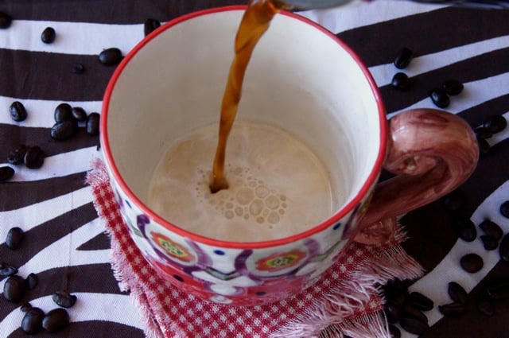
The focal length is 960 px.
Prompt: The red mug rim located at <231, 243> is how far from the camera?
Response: Depth: 12.3 in.

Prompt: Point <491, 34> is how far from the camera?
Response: Depth: 18.4 in.

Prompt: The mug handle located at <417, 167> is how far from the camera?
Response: Depth: 13.0 in.

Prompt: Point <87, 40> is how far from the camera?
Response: Depth: 18.2 in.

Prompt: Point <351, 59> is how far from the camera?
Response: Depth: 13.7 in.

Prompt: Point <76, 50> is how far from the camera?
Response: Depth: 18.2 in.

